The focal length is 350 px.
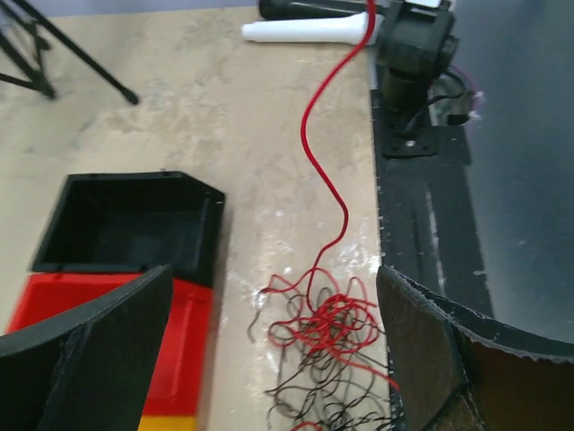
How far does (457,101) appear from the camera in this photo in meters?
0.487

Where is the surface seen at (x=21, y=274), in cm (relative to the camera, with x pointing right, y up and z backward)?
(-34.4, -7.1, -43.8)

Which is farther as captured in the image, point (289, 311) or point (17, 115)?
point (17, 115)

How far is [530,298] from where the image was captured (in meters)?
0.365

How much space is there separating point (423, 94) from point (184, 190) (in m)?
0.330

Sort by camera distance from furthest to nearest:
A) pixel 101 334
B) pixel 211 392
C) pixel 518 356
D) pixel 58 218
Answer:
pixel 58 218 > pixel 211 392 > pixel 101 334 > pixel 518 356

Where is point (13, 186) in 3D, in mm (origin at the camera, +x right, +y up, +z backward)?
(-407, 47, -504)

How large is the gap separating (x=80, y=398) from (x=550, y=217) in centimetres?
47.9

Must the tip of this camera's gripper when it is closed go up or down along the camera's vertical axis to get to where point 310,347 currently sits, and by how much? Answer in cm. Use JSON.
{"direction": "down", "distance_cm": 11.1}

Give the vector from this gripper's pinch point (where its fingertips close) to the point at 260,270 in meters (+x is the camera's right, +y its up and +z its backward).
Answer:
(-0.030, -0.037, -0.266)

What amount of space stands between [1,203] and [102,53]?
319 millimetres

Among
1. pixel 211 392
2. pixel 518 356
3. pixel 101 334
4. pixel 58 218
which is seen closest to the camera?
pixel 518 356

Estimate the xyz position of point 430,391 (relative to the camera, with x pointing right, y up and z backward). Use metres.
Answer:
(0.038, -0.047, -0.094)

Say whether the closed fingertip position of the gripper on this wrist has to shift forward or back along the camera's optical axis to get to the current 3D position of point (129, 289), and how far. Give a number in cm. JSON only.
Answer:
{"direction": "back", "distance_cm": 3.3}

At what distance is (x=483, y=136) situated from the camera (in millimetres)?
467

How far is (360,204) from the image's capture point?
1.454ft

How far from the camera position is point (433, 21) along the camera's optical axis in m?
0.367

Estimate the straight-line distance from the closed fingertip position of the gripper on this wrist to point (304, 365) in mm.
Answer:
248

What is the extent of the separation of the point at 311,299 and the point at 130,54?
54.7 centimetres

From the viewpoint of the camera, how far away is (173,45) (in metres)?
0.623

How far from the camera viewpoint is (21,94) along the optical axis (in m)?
0.597

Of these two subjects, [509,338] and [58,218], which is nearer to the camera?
[509,338]

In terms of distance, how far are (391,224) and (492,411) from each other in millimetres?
368

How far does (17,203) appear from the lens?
1.607 ft

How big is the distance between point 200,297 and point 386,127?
33.0cm

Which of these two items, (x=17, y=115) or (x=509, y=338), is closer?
(x=509, y=338)

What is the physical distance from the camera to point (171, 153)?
507mm
